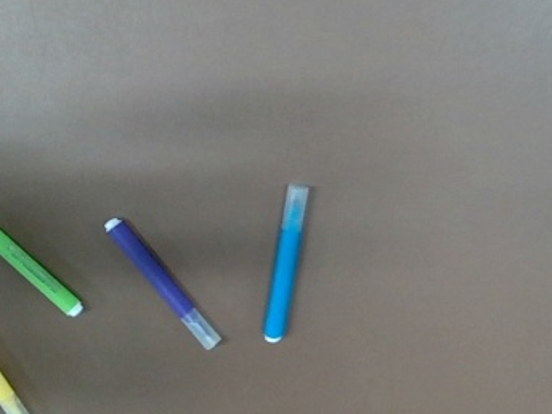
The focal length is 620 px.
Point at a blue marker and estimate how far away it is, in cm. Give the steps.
Location: (119, 230)
Edges: (111, 220), (215, 344)
Span in the image = sqrt((215 - 111)^2 + (344 - 220)^2) = 162 px
Actual span ≈ 13.1 cm
Distance = focal length * actual span / span in the image = 620 * 13.1 / 162 = 50.1 cm
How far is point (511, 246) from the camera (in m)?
0.469
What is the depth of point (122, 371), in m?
0.546
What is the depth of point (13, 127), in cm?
48.6
